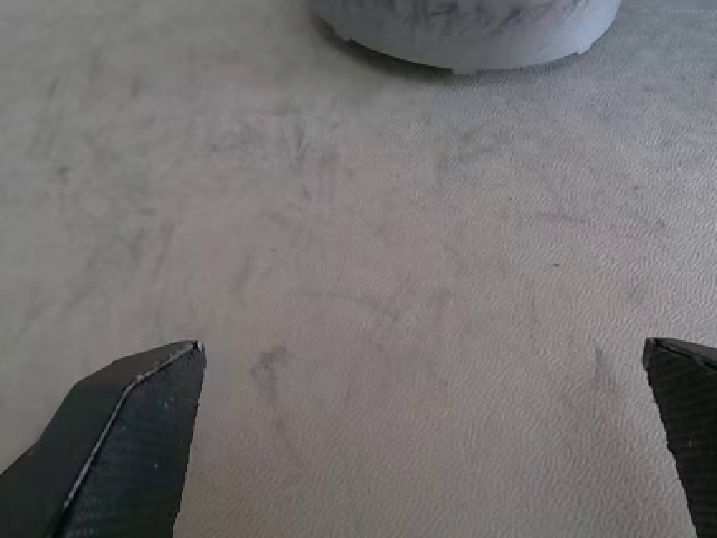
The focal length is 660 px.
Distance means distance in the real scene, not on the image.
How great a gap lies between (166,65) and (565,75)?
10.8 centimetres

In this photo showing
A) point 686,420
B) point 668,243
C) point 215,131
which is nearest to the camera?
point 686,420

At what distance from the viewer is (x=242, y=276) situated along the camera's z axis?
13.0 cm

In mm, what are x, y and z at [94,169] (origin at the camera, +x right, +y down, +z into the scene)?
(-61, -23, 151)

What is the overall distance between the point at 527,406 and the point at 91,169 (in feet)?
0.359

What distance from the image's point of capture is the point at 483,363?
11.7 centimetres

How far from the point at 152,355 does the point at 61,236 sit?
58 millimetres

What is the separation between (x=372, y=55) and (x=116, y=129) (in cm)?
7.1

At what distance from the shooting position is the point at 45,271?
131mm

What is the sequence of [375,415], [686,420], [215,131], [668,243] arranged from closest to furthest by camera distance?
[686,420] → [375,415] → [668,243] → [215,131]

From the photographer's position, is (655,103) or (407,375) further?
(655,103)

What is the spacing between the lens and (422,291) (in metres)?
0.128

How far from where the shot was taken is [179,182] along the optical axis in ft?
0.486

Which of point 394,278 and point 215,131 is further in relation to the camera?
point 215,131

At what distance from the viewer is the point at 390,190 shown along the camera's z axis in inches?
5.79

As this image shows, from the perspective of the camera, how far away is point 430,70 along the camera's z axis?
17.9 centimetres

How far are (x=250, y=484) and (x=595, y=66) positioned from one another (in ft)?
0.471

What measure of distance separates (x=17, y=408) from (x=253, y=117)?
8.8 cm

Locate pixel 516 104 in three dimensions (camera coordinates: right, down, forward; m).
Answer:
(0.040, -0.042, 0.168)

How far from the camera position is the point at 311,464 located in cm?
10.4

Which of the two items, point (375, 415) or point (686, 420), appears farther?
point (375, 415)

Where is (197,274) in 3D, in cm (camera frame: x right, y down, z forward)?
(-3.2, 0.1, 13.1)

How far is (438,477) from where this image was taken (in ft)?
0.338
